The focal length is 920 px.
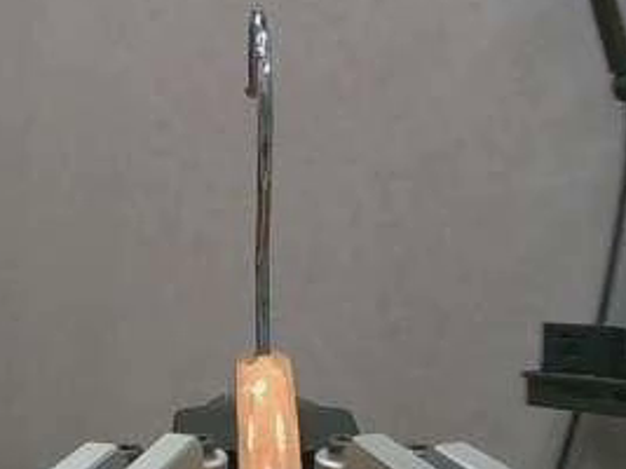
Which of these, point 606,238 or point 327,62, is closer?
point 606,238

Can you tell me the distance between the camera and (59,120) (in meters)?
2.08

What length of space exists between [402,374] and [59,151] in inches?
42.26

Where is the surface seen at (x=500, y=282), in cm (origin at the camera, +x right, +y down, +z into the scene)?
(25.0, 6.4, 128.0)

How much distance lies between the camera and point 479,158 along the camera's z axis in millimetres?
1319

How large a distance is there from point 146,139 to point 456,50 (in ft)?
2.41

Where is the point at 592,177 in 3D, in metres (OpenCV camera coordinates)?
(0.350, -0.074, 1.207)

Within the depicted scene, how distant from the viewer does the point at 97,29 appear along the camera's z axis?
2003 mm

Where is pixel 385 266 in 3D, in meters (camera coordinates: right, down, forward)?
(0.106, 0.047, 1.414)

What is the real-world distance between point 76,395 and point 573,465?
1.13 metres

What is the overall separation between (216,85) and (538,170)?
2.262 feet

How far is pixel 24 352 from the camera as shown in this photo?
2110mm

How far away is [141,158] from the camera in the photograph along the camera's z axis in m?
1.85

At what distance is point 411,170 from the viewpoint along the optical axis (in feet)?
4.58

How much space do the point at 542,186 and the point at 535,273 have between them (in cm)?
11.5

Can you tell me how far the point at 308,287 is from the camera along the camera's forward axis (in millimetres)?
1520

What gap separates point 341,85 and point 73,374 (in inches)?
35.77

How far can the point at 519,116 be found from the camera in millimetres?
1280

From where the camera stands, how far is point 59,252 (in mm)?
2039

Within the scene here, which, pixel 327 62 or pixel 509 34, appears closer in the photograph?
pixel 509 34
